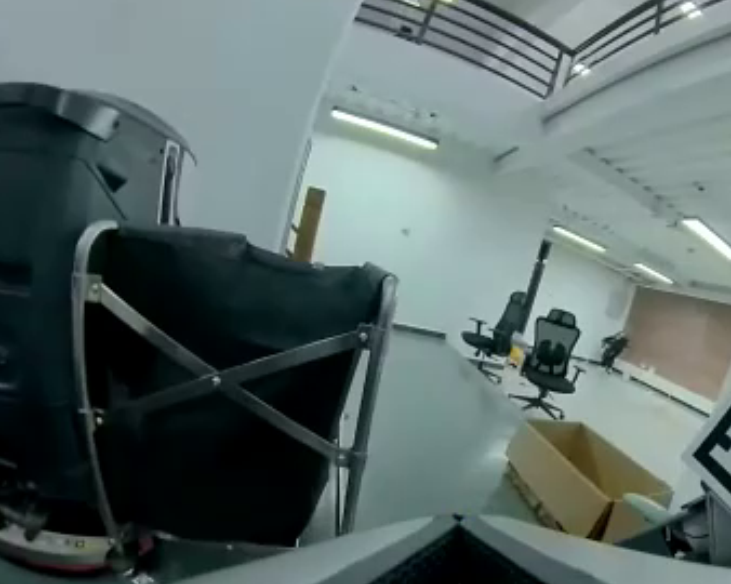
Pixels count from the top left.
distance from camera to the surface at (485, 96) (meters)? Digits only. 2.798
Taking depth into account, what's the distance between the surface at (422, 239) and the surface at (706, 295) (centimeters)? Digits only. 452.4
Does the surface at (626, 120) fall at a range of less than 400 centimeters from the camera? yes
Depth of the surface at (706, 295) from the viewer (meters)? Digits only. 3.361
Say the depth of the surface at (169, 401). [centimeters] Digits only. 50.6
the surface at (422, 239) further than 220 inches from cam no
